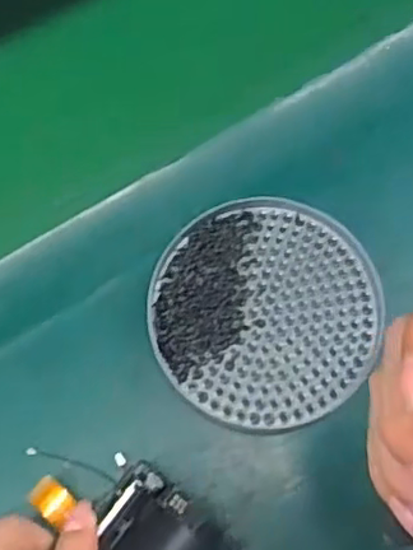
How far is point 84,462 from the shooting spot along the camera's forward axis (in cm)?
36.7

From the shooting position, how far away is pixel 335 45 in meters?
0.447

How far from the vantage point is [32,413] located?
0.374 meters

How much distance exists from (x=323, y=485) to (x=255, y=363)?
0.207ft

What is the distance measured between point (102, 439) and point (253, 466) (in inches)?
2.88

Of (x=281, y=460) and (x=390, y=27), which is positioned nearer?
(x=281, y=460)

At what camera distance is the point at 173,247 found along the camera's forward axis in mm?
385

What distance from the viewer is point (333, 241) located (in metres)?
0.387

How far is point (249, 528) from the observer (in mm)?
359

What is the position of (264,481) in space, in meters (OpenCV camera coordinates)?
(0.028, 0.095, 0.362)

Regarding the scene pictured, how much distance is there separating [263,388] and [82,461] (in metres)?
0.091

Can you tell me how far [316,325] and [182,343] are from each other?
0.221 feet

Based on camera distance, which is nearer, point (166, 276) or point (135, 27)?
point (166, 276)

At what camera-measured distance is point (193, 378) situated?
36.6cm

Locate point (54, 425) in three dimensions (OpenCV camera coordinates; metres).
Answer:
(-0.072, 0.070, 0.372)

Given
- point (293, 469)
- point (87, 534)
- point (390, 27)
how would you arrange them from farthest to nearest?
point (390, 27), point (293, 469), point (87, 534)

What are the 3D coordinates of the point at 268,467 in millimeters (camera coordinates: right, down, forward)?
(30, 89, 363)

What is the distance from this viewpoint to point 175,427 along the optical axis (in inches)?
14.76

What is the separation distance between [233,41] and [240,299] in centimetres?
17.4

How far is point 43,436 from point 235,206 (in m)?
0.146

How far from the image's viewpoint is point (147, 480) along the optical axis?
0.333m

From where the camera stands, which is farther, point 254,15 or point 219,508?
point 254,15

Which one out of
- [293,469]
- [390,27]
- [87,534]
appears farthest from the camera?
[390,27]
